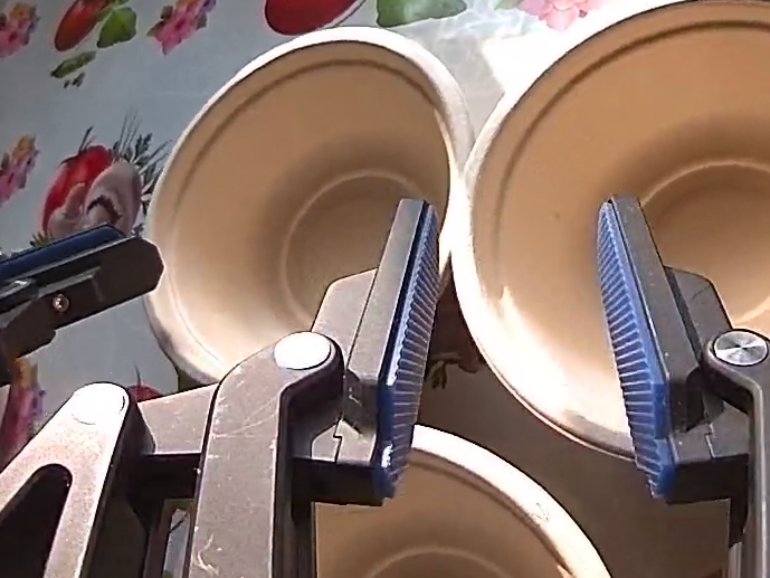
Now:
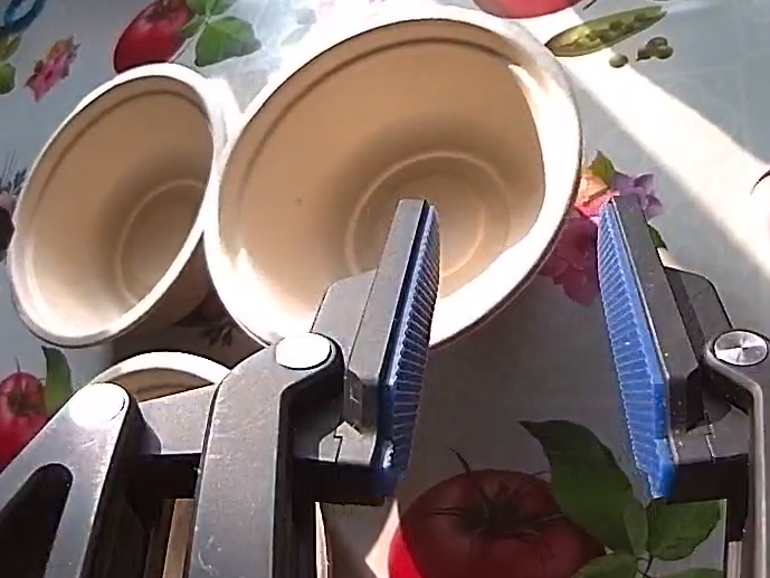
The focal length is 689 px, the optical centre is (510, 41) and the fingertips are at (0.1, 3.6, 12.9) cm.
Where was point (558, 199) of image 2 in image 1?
out of view
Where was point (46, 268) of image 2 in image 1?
[190, 275]
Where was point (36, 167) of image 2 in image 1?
[181, 145]
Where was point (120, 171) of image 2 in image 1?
[290, 156]
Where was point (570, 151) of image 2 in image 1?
out of view
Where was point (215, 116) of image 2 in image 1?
[447, 102]
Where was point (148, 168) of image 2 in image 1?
[326, 153]
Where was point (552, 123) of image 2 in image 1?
out of view
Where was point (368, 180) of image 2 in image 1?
[637, 189]
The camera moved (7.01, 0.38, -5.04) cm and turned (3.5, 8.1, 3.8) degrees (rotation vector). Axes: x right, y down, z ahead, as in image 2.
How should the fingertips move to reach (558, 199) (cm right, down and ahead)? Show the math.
In image 1: out of view, so can't triangulate
Depth by eye ≈ 18.7 cm
Right of the camera = (x − centre x) × depth ÷ focal length = (558 − 510) × 18.7 ÷ 689 = 1.3 cm
Down from the camera = (y − centre y) × depth ÷ focal length = (199 − 41) × 18.7 ÷ 689 = 4.3 cm
Offset = (right, down, depth) − fingertips = (1.3, 4.3, 18.7) − (0.1, 3.6, 12.9) = (1.2, 0.7, 5.8) cm
Between the fingers? no
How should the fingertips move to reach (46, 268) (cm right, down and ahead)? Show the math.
In image 1: (190, 275)
Lens distortion: too large to triangulate
Depth by eye ≈ 24.4 cm
Right of the camera ≈ -20.7 cm
Down from the camera ≈ 10.2 cm
Offset = (right, down, depth) − fingertips = (-20.7, 10.2, 24.4) − (0.1, 3.6, 12.9) = (-20.8, 6.6, 11.5) cm
Between the fingers? no
